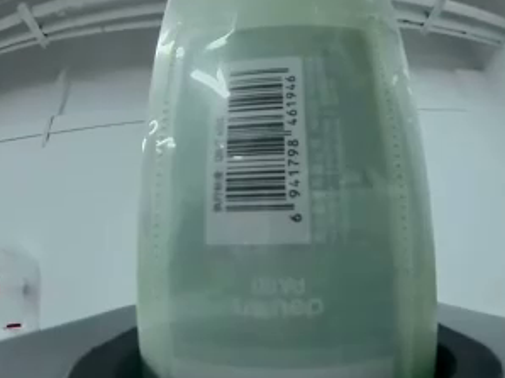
gripper aperture needed for the label near [256, 197] in inches? A rough figure will do. Answer in a sentence. The true width of the label near [256, 197] is 1 inch.
